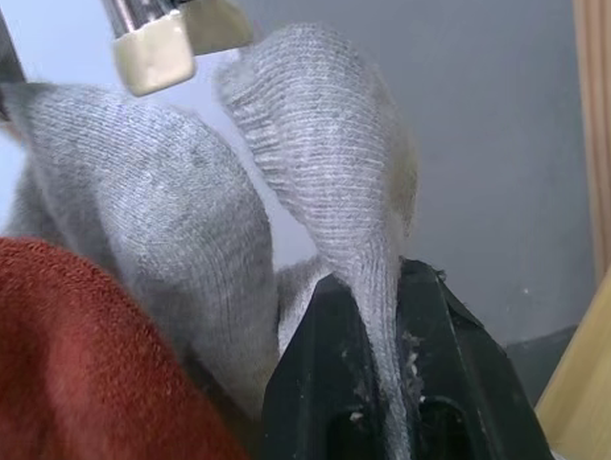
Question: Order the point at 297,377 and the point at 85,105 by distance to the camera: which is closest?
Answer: The point at 297,377.

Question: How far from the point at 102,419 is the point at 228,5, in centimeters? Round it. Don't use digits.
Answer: Eight centimetres.

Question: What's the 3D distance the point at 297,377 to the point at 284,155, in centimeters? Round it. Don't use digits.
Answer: Three centimetres.

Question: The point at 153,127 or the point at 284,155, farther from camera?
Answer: The point at 153,127.

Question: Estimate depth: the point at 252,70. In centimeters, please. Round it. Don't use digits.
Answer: Eight centimetres.

